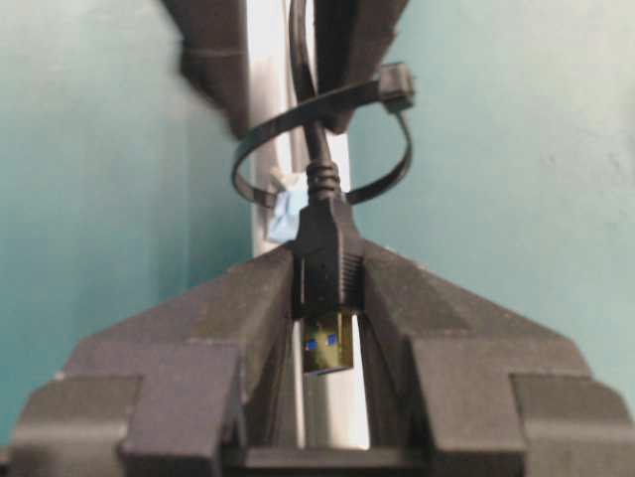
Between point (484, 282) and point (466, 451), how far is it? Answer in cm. Close to 16.0 cm.
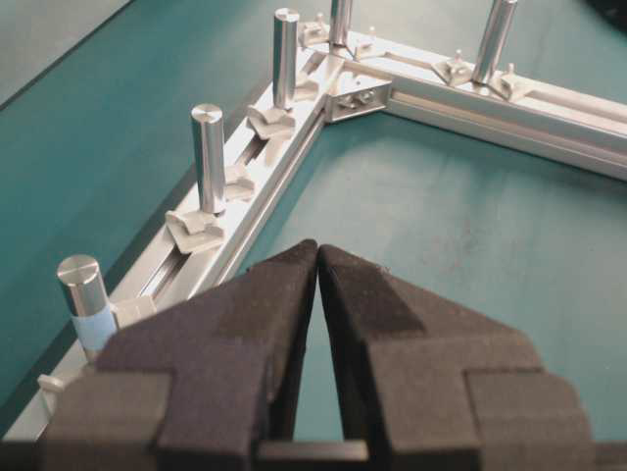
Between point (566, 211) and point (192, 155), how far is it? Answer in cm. Close to 20.2 cm.
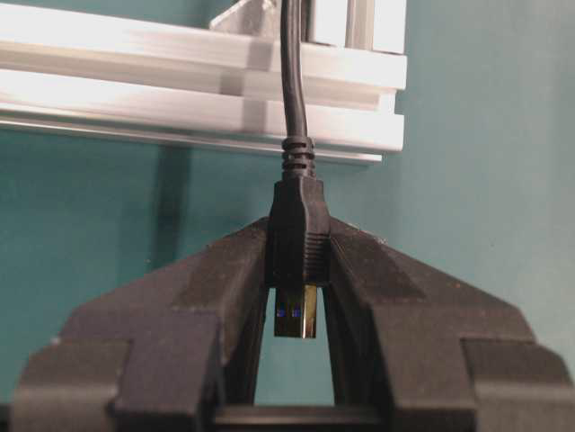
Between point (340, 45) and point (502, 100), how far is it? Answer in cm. Close to 6.9 cm.
